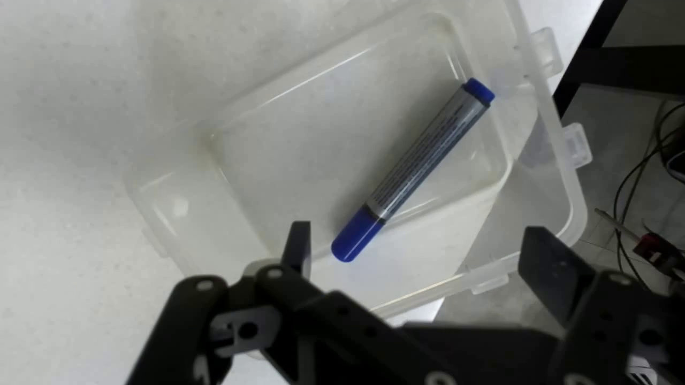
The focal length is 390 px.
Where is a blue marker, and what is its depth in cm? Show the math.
Pixel: (464, 108)
Edge pixels: (334, 255), (484, 85)
Apparent span = √((484 - 334)² + (255 - 85)²) = 227 px
Actual span ≈ 13.2 cm
Distance = focal length × actual span / apparent span = 390 × 13.2 / 227 = 22.7 cm
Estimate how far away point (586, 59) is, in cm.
92.0
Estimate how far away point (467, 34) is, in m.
0.211
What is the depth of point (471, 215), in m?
0.246
